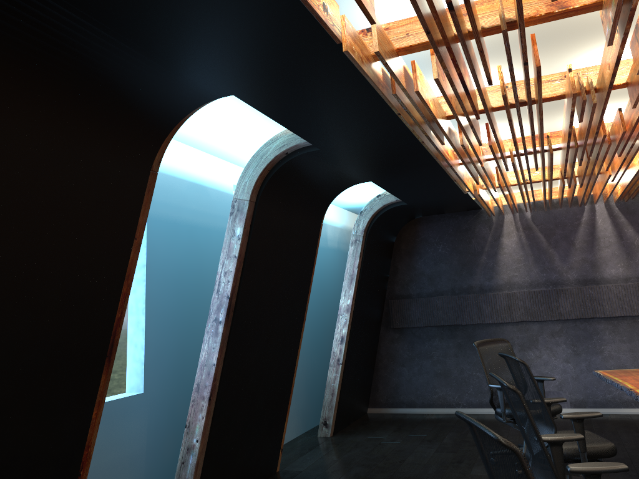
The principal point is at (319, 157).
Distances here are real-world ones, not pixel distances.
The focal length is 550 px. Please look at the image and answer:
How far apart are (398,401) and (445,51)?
723 centimetres

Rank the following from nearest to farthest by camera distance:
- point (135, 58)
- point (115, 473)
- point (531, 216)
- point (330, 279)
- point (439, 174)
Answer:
point (135, 58)
point (115, 473)
point (439, 174)
point (531, 216)
point (330, 279)

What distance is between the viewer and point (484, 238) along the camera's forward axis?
8.78m

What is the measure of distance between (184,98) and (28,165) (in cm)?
100

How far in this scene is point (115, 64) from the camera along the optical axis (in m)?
2.92

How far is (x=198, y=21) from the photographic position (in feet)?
8.60

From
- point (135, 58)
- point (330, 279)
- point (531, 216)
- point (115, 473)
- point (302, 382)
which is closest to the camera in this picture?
point (135, 58)

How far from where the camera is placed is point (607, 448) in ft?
13.1

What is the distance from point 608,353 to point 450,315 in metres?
2.23

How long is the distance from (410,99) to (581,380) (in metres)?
6.49

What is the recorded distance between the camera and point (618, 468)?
2.76 metres

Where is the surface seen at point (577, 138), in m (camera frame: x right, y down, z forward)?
(2.49, -0.19, 5.29)

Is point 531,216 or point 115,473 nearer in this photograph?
point 115,473

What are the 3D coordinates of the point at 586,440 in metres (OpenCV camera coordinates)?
(2.03, 2.16, 4.17)

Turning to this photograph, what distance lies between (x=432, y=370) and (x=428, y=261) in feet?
5.59

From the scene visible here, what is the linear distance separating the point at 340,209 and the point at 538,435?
309 inches

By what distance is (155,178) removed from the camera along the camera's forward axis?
372 cm

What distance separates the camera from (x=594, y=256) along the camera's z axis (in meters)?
8.14

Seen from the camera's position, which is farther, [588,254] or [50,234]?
[588,254]

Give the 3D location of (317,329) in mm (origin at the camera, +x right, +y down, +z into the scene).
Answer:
(-35, 2751, 8741)

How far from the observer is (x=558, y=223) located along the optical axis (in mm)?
8424

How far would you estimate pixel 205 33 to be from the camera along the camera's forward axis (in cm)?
274

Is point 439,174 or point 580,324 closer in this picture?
point 439,174
